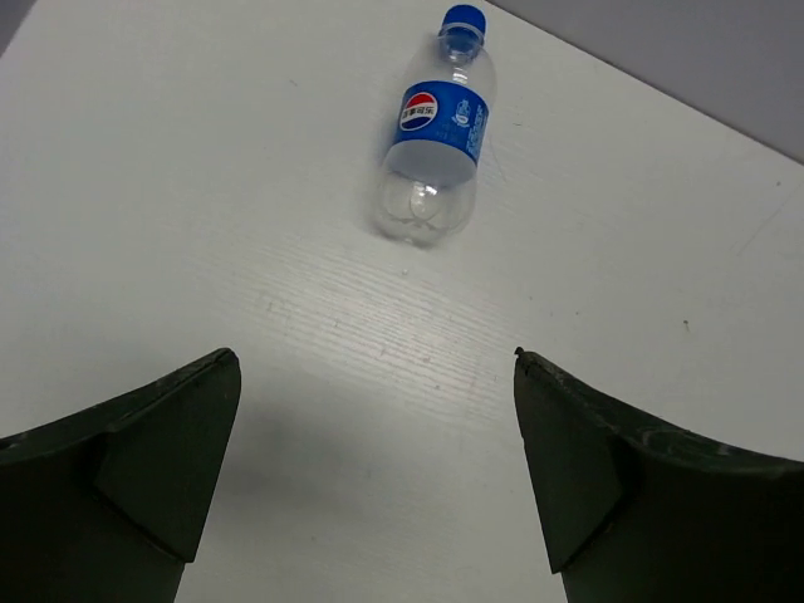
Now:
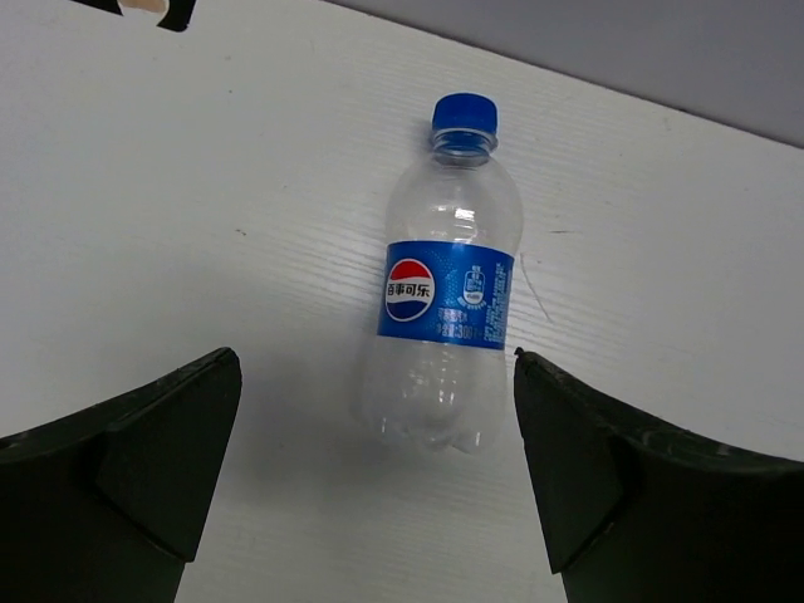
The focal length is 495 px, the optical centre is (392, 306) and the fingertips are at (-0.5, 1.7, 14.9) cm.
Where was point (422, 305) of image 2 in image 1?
[427, 119]
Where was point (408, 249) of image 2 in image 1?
[420, 87]
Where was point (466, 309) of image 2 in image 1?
[456, 125]
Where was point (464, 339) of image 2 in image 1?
[453, 143]
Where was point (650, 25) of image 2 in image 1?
out of view
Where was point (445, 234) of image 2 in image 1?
[446, 80]
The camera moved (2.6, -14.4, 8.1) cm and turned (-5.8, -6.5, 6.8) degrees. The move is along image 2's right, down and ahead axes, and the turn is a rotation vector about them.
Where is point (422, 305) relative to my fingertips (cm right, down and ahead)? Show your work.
Match in image 1: (427, 119)
Lens distortion: small
Without the rotation = (427, 119) rotated by (5.8, 6.5, -6.8) degrees = (460, 50)
Shift in y = 50 - 305 = -255 px
Pixels from centre = 50 - 306 = -256 px
Depth = (focal length × move down - pixels from centre × move ahead) / shift = (495 × (-14.4) - (-256) × 8.1) / (-255) = (-7128 - (-2073.6)) / (-255) = -5054.4 / (-255) = 19.8 cm
Right of the camera = (x - centre x) × depth / focal length = (422 - 392) × 19.8 / 495 = 1.2 cm
Down from the camera = (y - centre y) × depth / focal length = (305 - 306) × 19.8 / 495 = 0.0 cm
From the fingertips = (right, down, depth) - fingertips = (1.2, 0.0, 19.8) - (-0.5, 1.7, 14.9) = (1.7, -1.7, 4.9) cm
If I closed now, would that point be between the fingertips? no
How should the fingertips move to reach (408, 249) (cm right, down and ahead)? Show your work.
Match in image 1: (420, 87)
Lens distortion: small
Without the rotation = (420, 87) rotated by (5.8, 6.5, -6.8) degrees = (449, 16)
Shift in y = 16 - 249 = -233 px
Pixels from centre = 16 - 306 = -290 px
Depth = (focal length × move down - pixels from centre × move ahead) / shift = (495 × (-14.4) - (-290) × 8.1) / (-233) = (-7128 - (-2349)) / (-233) = -4779 / (-233) = 20.5 cm
Right of the camera = (x - centre x) × depth / focal length = (408 - 392) × 20.5 / 495 = 0.7 cm
Down from the camera = (y - centre y) × depth / focal length = (249 - 306) × 20.5 / 495 = -2.4 cm
From the fingertips = (right, down, depth) - fingertips = (0.7, -2.4, 20.5) - (-0.5, 1.7, 14.9) = (1.2, -4.1, 5.6) cm
If I closed now, would that point be between the fingertips? no
